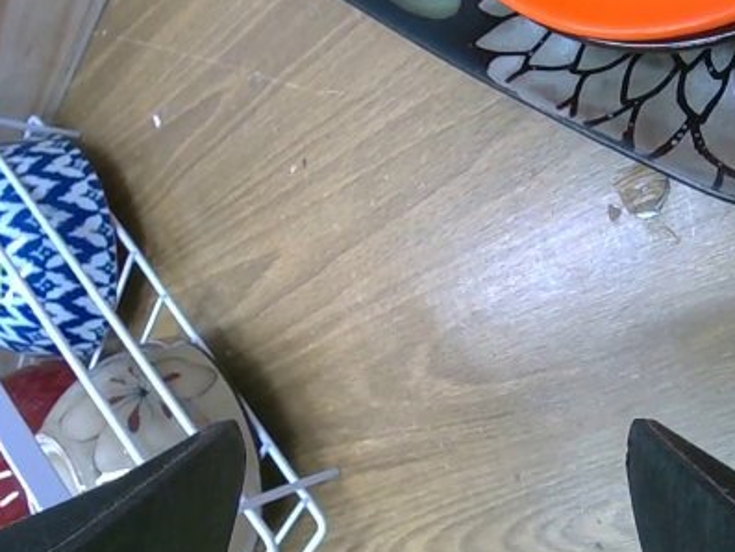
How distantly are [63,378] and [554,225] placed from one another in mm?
284

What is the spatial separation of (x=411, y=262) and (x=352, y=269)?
30 millimetres

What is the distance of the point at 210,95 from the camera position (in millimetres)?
332

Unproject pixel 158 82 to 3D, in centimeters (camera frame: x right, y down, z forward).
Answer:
(-9.5, -8.8, 35.7)

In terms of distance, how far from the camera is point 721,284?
0.620 feet

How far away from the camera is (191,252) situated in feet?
1.174

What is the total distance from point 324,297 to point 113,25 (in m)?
0.182

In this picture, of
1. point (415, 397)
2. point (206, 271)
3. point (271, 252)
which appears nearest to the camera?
point (415, 397)

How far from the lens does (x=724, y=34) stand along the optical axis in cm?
15.1

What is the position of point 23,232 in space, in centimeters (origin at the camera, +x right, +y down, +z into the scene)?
(-15.3, -1.9, 35.0)

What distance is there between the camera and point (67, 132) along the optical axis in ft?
1.331

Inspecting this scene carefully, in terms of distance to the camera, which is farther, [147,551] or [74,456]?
[74,456]

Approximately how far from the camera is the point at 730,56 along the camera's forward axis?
16.9 cm

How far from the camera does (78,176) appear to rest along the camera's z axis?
1.207 ft

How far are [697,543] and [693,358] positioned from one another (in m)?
0.113

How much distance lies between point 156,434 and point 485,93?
0.174m

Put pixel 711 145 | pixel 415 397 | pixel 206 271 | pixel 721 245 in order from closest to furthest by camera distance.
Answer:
pixel 711 145 < pixel 721 245 < pixel 415 397 < pixel 206 271

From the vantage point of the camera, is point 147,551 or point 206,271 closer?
point 147,551

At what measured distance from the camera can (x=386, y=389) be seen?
283 mm

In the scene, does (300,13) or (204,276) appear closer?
(300,13)

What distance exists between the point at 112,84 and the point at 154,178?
54 millimetres

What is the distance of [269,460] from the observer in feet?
1.066

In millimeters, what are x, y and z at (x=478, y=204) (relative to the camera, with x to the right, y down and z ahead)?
(37, -23, 242)
